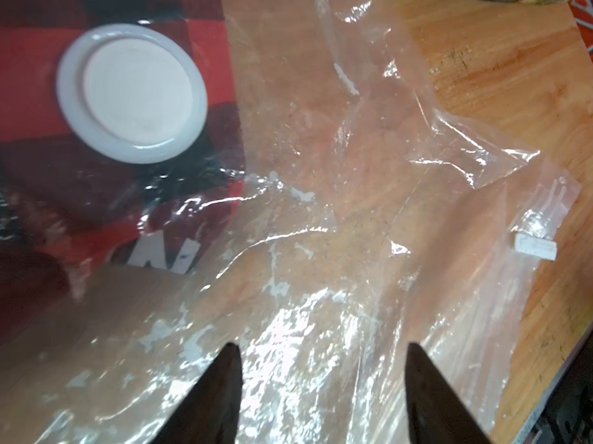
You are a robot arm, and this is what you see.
left or right of the gripper, the white valve cap at (131, 92)?

Left.

How far into the scene is the white valve cap at (131, 92), counting from the camera?

5.0 inches.

in my own camera frame should I move up or down so I'm pointing straight at the white valve cap at (131, 92)

Up.

